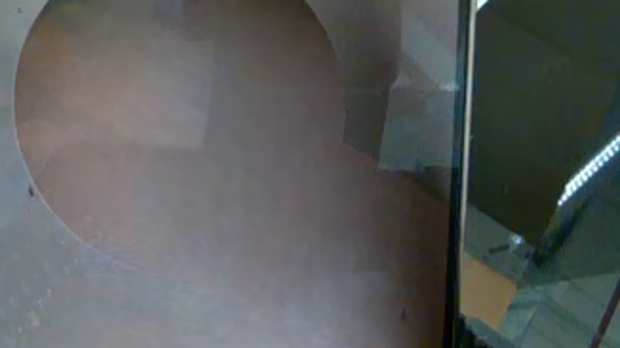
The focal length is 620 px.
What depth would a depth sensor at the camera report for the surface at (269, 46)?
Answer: Around 8cm
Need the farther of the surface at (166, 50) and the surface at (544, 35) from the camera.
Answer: The surface at (544, 35)
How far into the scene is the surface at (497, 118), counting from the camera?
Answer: Around 120cm
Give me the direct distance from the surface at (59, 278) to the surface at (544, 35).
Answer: Around 135cm
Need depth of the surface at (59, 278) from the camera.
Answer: Around 9cm
